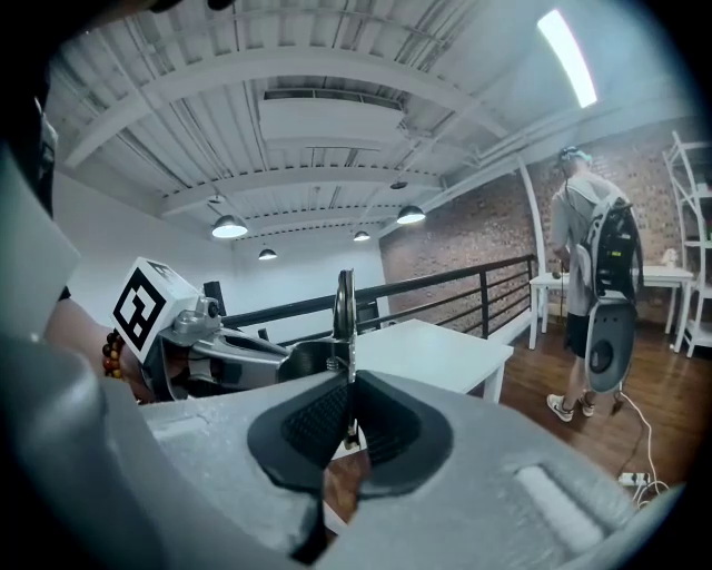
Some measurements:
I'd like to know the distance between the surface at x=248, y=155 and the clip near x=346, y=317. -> Approximately 2.99 m
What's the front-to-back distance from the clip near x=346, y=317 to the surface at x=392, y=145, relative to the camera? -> Approximately 2.06 m
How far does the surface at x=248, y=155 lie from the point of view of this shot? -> Approximately 1.79 m
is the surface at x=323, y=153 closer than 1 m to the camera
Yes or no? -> No
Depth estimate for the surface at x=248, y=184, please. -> Approximately 2.20 m
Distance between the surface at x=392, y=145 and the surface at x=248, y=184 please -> Approximately 2.41 m
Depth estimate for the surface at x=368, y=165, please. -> Approximately 2.70 m
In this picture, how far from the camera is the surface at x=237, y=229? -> Approximately 2.11 m
